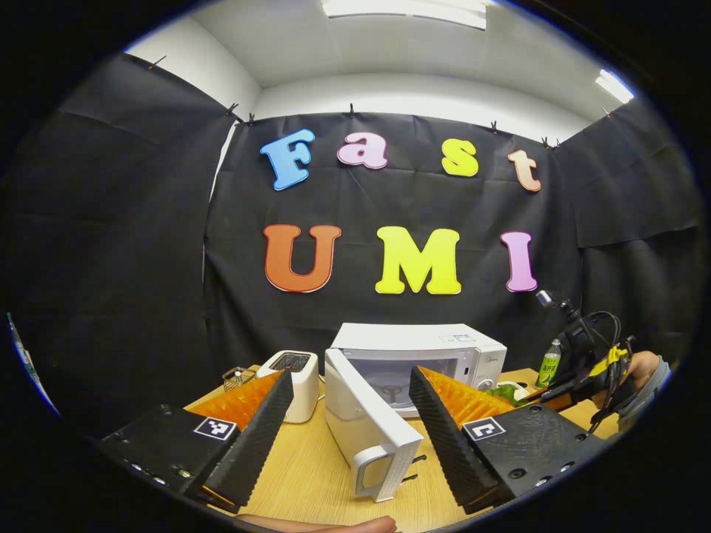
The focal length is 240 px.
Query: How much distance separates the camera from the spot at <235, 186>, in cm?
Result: 93.9 cm
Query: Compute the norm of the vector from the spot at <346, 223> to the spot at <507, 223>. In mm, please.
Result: 716 mm
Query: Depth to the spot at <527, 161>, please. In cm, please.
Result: 90.4 cm
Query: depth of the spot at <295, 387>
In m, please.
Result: 0.432 m
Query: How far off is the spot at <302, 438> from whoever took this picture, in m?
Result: 0.381 m
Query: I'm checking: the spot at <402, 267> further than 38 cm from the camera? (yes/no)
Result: yes
